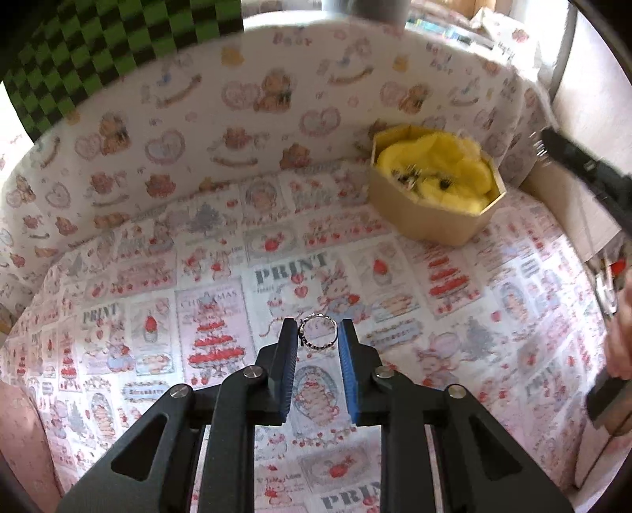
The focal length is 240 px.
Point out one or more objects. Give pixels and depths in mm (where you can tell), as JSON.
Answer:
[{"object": "printed cloth", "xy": [221, 276], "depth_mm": 169}, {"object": "yellow pouch", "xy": [454, 166], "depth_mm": 195}, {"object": "thin silver ring", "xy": [318, 336]}]

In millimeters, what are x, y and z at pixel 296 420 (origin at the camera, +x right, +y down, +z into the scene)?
(-11, 94, 123)

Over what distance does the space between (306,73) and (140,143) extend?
14.1 centimetres

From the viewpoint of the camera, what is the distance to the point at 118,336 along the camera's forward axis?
0.139 metres

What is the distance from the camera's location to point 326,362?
0.464ft

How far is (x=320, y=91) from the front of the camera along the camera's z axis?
0.516 feet

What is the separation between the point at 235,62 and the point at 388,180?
141mm

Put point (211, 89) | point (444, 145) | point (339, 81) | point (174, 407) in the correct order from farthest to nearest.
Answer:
point (444, 145) → point (339, 81) → point (211, 89) → point (174, 407)

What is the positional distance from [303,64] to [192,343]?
213 mm

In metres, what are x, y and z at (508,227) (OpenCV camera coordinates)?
(0.207, -0.038, 0.196)

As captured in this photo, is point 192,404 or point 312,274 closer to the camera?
point 192,404

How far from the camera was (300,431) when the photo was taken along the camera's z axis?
0.390 feet

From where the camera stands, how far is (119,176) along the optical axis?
0.499ft

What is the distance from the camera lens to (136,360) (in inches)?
5.21

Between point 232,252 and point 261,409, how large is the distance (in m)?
0.136

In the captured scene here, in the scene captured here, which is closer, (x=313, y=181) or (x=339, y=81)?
(x=339, y=81)

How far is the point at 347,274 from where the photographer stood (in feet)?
0.555

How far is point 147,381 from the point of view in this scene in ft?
0.416
